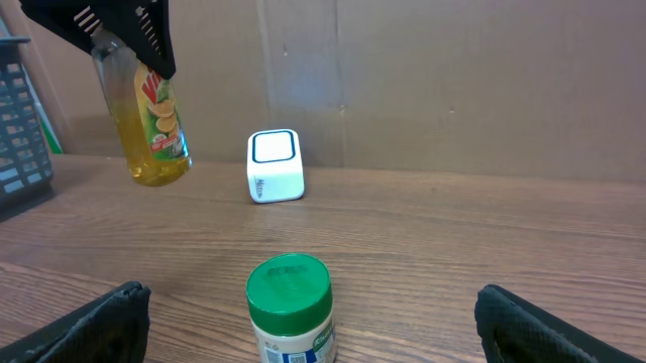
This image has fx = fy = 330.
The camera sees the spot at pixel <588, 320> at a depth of 11.6 in.
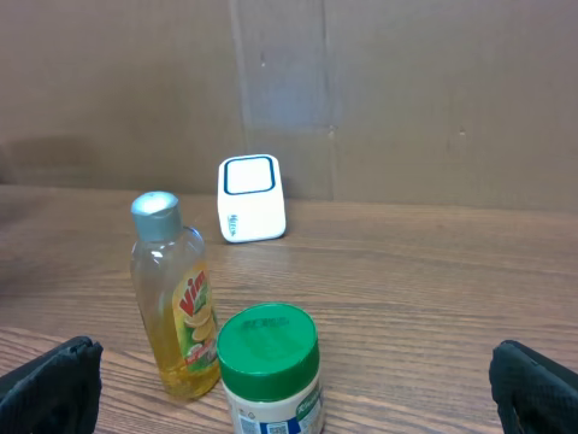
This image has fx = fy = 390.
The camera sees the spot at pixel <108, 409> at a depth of 12.4 in.
